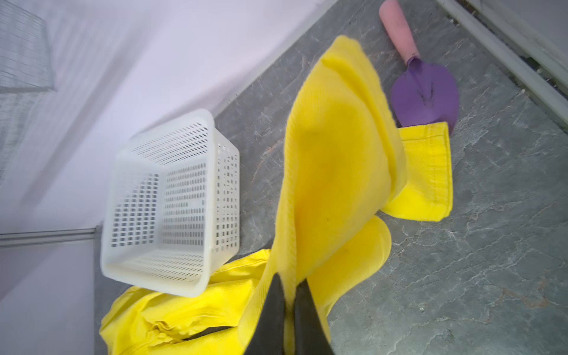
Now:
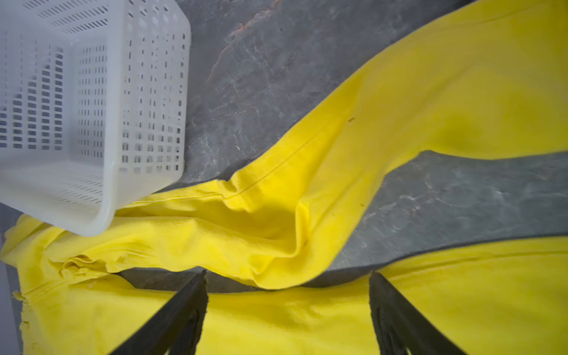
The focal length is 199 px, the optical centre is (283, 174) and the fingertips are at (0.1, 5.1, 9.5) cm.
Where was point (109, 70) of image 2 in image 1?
[207, 188]
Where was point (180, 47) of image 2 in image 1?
[234, 164]
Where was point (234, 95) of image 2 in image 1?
[269, 190]
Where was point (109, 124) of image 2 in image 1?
[208, 222]
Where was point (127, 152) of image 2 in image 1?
[217, 238]
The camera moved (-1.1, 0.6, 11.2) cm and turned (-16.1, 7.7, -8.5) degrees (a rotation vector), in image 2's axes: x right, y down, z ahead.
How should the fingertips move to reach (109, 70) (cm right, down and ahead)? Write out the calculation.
Same point in image 1: (207, 188)
Lens distortion: small
Corrected for the turn = (207, 188) rotated by (16.1, -7.7, 8.5) degrees = (175, 116)
Shift in x = 175 − 109 = 66 px
Pixels from centre = 175 − 283 = -108 px
Depth = (focal length × move right − pixels from centre × move ahead) ÷ shift = (199 × (-1.1) − (-108) × 11.2) ÷ 66 = (-218.9 − (-1209.6)) ÷ 66 = 990.7 ÷ 66 = 15.0 cm
Right of the camera ≈ -13.2 cm
Down from the camera ≈ -7.3 cm
From the fingertips = (right, down, depth) − fingertips = (-13.2, -7.3, 15.0) − (0.1, 5.1, 9.5) = (-13.3, -12.4, 5.5) cm
Between the fingers? no
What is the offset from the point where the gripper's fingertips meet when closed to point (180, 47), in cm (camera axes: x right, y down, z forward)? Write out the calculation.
Same point in image 1: (234, 164)
Lens distortion: small, but non-square pixels can throw off triangulation
Depth by eye ≈ 23.4 cm
Right of the camera ≈ -12.2 cm
Down from the camera ≈ -13.9 cm
From the fingertips = (right, down, depth) − fingertips = (-12.2, -13.9, 23.4) − (0.1, 5.1, 9.5) = (-12.3, -19.0, 13.9) cm
Between the fingers? no
